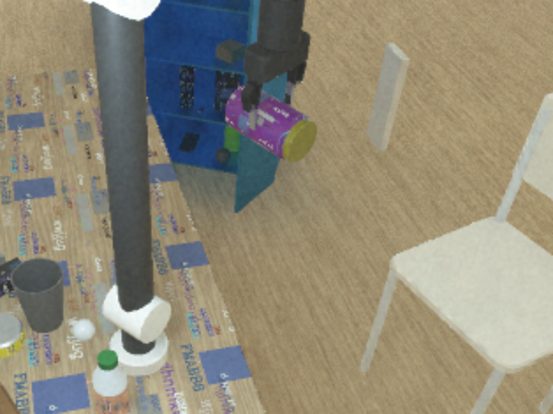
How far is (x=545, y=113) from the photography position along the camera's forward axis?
1808 mm

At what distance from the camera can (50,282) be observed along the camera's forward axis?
3.865 feet

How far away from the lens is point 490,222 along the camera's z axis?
2.02 meters

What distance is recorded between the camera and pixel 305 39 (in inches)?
44.10

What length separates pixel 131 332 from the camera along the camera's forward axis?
1.05m

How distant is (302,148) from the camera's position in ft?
3.88
